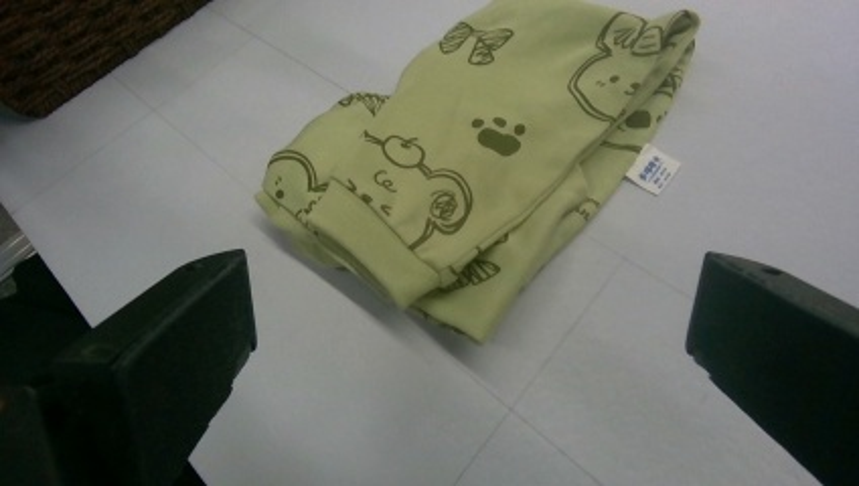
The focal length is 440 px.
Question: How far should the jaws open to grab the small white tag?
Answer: ~21 millimeters.

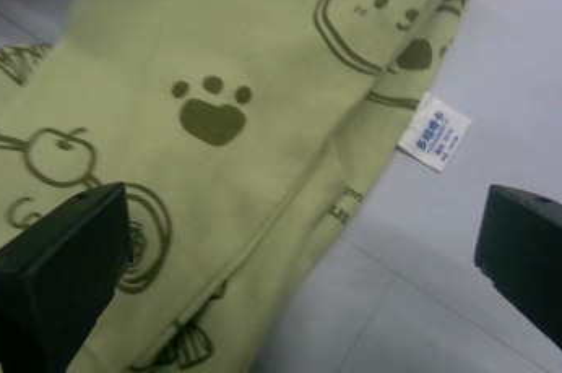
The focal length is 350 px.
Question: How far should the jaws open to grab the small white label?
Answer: ~20 millimeters.

